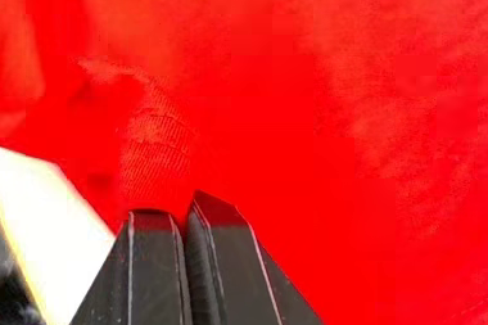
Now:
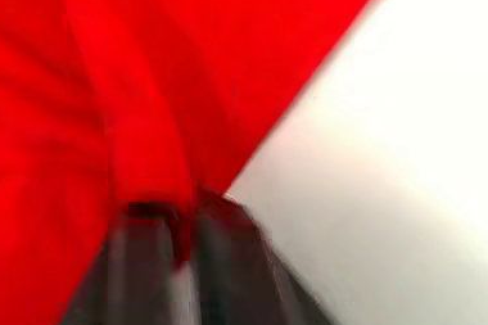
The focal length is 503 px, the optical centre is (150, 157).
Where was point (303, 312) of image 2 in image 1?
on the gripper
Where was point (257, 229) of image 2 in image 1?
on the gripper
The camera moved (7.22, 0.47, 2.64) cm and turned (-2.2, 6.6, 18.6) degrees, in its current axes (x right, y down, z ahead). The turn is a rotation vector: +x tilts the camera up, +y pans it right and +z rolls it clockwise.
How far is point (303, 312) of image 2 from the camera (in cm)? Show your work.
Match in image 1: it moves with the camera, so can't triangulate
Depth by eye ~ 6.6 cm
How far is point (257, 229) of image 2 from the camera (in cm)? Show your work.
Match in image 1: it moves with the camera, so can't triangulate
Depth by eye ~ 8.2 cm
